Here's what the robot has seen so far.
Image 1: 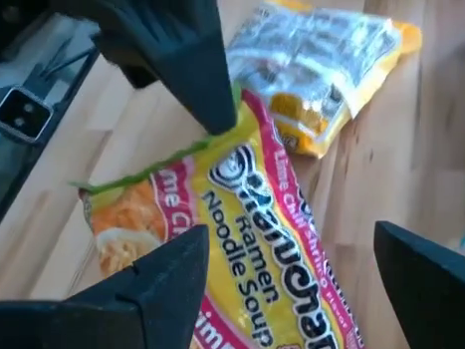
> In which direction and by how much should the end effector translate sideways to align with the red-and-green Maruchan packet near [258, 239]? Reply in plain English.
Maybe 0.5 inches to the left.
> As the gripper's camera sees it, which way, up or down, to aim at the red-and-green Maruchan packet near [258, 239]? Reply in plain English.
Down, in the image.
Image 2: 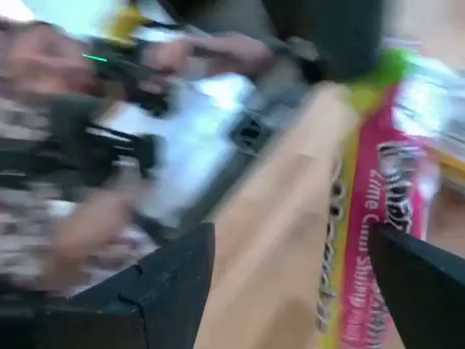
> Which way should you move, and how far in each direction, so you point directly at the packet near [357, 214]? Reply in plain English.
Just 0.8 inches to the right and 0.3 inches up.
